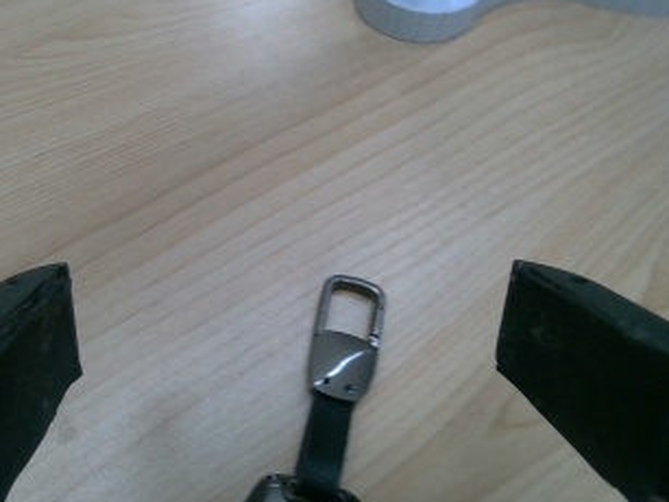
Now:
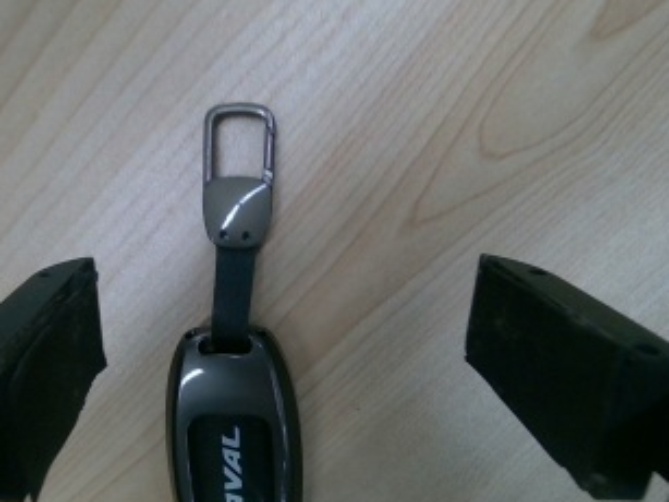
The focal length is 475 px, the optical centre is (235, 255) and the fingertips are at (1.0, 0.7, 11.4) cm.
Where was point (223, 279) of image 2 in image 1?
[318, 426]
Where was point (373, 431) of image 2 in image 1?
out of view
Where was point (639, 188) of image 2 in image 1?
out of view
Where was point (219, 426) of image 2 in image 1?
out of view
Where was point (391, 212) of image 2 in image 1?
[481, 409]
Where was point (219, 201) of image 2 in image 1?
[327, 352]
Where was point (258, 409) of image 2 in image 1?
out of view
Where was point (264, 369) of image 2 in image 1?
out of view
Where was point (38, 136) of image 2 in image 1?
[169, 260]
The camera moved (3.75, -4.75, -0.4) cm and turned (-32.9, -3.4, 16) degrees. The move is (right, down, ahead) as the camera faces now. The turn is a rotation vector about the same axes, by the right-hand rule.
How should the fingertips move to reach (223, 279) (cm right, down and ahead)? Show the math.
In image 1: (318, 426)
Lens distortion: small
With the camera's turn undone = (318, 426) rotated by (32.9, 3.4, -16) degrees = (351, 115)
Disparity in y = 115 − 279 = -164 px
Pixels from centre = 115 − 255 = -140 px
Depth = (focal length × move down − pixels from centre × move ahead) / disparity = (475 × (-4.75) − (-140) × (-0.4)) / (-164) = (-2256.25 − 56) / (-164) = -2312.25 / (-164) = 14.1 cm
Right of the camera = (x − centre x) × depth / focal length = (223 − 235) × 14.1 / 475 = -0.4 cm
Down from the camera = (y − centre y) × depth / focal length = (279 − 255) × 14.1 / 475 = 0.7 cm
Offset = (right, down, depth) − fingertips = (-0.4, 0.7, 14.1) − (1.0, 0.7, 11.4) = (-1.4, 0.0, 2.7) cm
Between the fingers? no
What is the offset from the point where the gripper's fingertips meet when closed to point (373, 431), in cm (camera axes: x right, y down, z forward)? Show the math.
In image 1: out of view, so can't triangulate
Estimated depth ≈ 15.4 cm
Right of the camera = (x − centre x) × depth / focal length = (373 − 235) × 15.4 / 475 = 4.5 cm
Down from the camera = (y − centre y) × depth / focal length = (431 − 255) × 15.4 / 475 = 5.7 cm
Offset = (right, down, depth) − fingertips = (4.5, 5.7, 15.4) − (1.0, 0.7, 11.4) = (3.5, 5.0, 4.0) cm
Between the fingers? no
